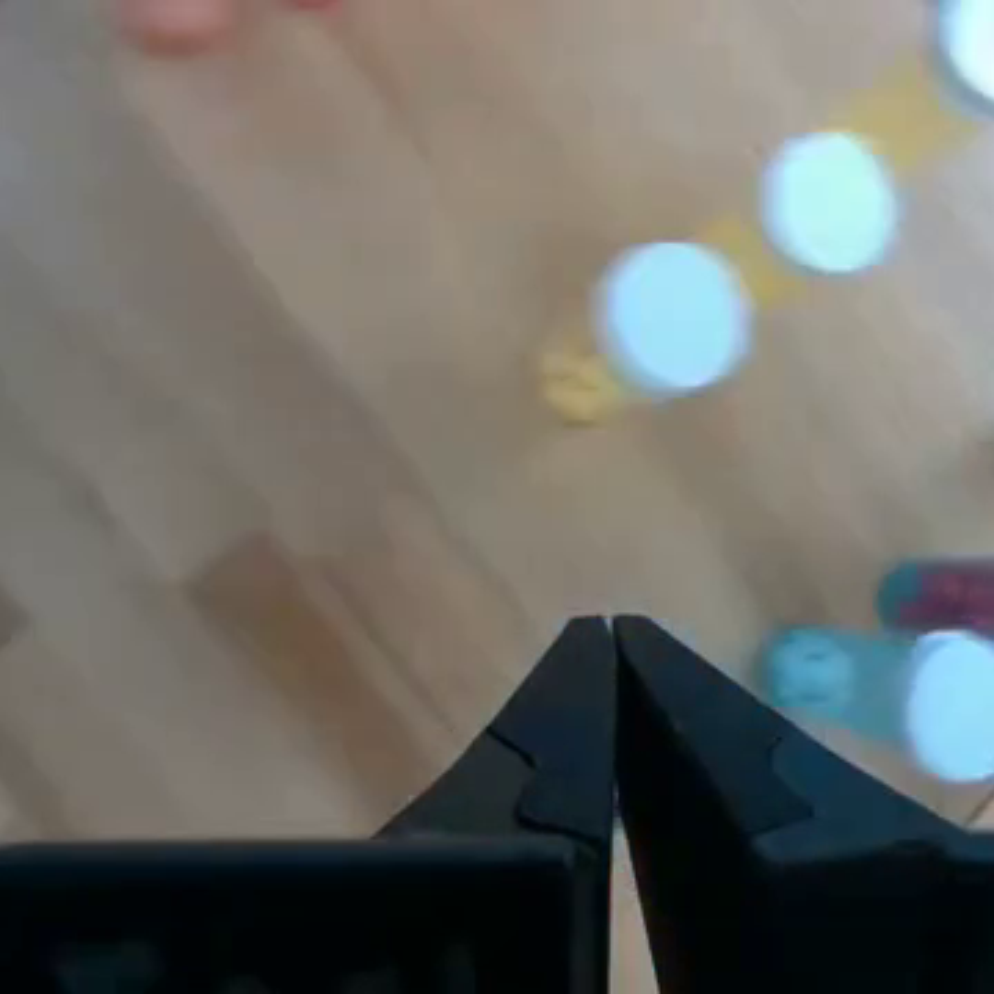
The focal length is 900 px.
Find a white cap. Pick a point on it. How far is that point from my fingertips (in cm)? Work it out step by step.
Where the fingertips would meet: pixel (621, 650), depth ~ 10.9 cm
White cap: pixel (829, 202), depth ~ 16.4 cm
Ahead = object depth - fingertip depth = 16.4 - 10.9 = 5.5 cm
Right of the fingertips ~ 4.4 cm
Down from the fingertips ~ -7.3 cm
Distance = sqrt(ahead**2 + right**2 + down**2) = sqrt(5.5**2 + 4.4**2 + (-7.3)**2) = 10.1 cm
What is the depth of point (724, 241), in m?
0.20
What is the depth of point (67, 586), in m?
0.32
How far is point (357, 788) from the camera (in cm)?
33.8
